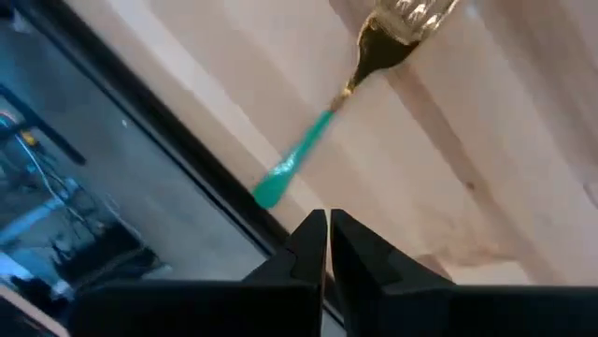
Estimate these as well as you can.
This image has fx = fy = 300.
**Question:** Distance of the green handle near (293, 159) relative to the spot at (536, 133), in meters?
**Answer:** 0.129 meters.

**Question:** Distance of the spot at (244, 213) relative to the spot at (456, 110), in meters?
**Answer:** 0.167 meters.

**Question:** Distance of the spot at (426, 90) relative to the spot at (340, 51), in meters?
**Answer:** 0.045 meters.

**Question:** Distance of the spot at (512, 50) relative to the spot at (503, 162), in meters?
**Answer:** 0.054 meters.

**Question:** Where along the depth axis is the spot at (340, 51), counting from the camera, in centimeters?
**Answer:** 14.6 centimeters.

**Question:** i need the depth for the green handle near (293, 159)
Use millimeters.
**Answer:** 200 millimeters.

